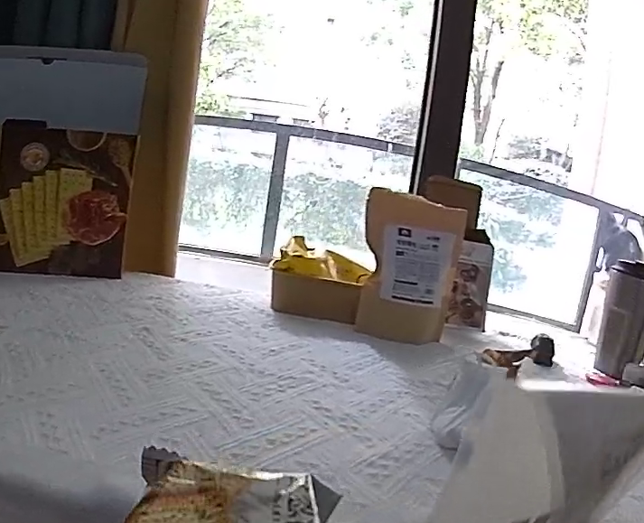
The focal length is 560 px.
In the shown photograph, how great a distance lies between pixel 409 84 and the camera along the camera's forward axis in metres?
2.43

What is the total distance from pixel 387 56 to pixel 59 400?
92.08 inches

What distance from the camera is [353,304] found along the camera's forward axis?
0.74 meters

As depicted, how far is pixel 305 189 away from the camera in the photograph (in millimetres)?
2511

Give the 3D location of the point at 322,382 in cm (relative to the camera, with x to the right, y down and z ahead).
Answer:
(0.1, 11.1, 50.3)

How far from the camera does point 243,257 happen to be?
2.55m

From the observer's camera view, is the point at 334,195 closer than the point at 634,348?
No

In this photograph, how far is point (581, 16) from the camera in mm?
2315

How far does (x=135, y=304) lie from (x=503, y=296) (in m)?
2.24

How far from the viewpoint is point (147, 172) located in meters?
0.85

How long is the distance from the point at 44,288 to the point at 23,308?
0.10 meters

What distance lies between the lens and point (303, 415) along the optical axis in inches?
16.75

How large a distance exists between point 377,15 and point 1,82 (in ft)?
6.41

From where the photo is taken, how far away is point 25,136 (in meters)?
0.69

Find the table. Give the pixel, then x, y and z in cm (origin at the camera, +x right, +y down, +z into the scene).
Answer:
(67, 396), at (-18.8, 9.5, 37.1)

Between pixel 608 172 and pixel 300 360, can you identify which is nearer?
pixel 300 360

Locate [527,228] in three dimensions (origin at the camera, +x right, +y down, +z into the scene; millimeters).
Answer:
(974, -196, 2524)

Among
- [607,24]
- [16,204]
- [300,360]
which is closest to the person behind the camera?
[300,360]
